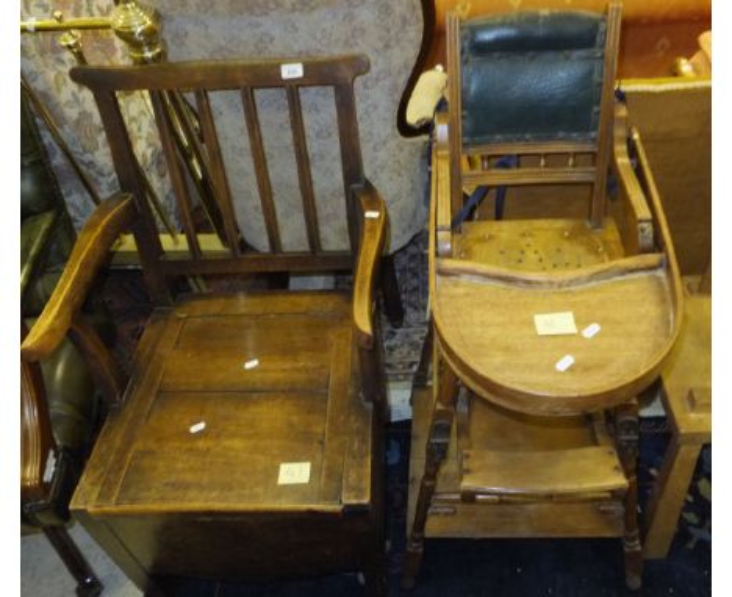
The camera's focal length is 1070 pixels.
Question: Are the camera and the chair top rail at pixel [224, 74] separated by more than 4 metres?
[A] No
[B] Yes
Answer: [A] No

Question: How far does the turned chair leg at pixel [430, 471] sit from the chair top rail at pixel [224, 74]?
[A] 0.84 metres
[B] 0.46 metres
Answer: [A] 0.84 metres

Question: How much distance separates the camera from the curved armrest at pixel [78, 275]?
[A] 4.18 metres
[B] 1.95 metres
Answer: [B] 1.95 metres

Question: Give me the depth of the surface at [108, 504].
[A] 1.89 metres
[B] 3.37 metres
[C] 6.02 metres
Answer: [A] 1.89 metres

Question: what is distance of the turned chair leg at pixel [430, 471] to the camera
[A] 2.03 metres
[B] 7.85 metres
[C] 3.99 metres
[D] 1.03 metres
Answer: [A] 2.03 metres

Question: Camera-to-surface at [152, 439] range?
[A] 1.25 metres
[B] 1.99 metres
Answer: [B] 1.99 metres

